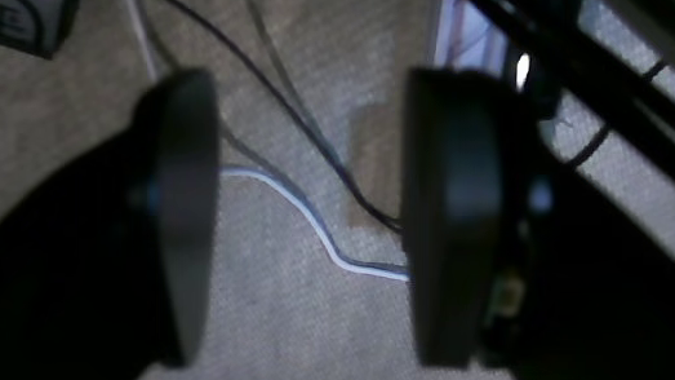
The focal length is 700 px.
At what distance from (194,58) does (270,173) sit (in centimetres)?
13.0

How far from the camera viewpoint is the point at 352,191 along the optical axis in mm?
681

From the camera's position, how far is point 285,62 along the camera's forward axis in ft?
2.02

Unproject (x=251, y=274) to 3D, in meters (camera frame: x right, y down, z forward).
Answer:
(-0.087, 0.084, 0.708)

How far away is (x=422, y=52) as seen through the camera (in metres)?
0.61

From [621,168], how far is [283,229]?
1.156 ft

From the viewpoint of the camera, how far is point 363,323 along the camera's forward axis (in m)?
0.74

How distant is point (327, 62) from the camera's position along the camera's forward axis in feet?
2.01

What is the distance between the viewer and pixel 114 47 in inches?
23.08

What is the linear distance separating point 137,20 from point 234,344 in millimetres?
358

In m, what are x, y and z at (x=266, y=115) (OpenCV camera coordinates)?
(-0.065, -0.069, 0.641)

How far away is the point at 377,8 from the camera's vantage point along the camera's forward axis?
587mm

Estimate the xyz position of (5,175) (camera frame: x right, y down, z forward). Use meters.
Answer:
(-0.310, -0.014, 0.649)

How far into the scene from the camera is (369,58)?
0.61 meters

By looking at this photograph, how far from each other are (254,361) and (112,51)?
0.37m

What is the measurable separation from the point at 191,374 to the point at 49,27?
0.41 meters

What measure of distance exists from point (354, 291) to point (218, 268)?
13.8cm

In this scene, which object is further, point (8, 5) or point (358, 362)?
point (358, 362)

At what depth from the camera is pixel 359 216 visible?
0.69 meters
